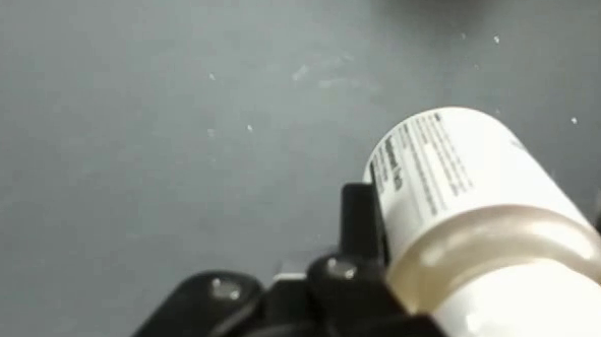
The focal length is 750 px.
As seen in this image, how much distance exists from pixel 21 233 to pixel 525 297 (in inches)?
12.32

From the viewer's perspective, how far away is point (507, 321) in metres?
0.13

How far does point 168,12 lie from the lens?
328 millimetres

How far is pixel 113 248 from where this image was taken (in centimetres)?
38.8

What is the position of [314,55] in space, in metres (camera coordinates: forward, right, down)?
(0.333, 0.007, -0.051)

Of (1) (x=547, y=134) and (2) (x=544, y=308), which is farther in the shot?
(1) (x=547, y=134)

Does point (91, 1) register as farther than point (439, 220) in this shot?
Yes

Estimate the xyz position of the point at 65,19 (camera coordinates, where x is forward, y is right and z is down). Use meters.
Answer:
(0.333, -0.102, -0.065)

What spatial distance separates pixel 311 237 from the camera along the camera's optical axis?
14.88 inches

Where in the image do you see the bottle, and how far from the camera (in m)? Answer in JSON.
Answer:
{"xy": [460, 164], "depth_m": 0.172}

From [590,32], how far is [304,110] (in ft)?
0.44

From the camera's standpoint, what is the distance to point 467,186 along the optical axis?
15.9 cm

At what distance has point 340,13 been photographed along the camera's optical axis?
32.4 centimetres

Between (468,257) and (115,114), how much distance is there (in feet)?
0.80

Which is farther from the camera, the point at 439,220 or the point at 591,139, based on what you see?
the point at 591,139

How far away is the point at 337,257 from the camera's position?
127 mm

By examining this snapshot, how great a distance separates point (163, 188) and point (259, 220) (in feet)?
0.16

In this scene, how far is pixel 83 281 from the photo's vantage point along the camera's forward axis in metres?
0.40
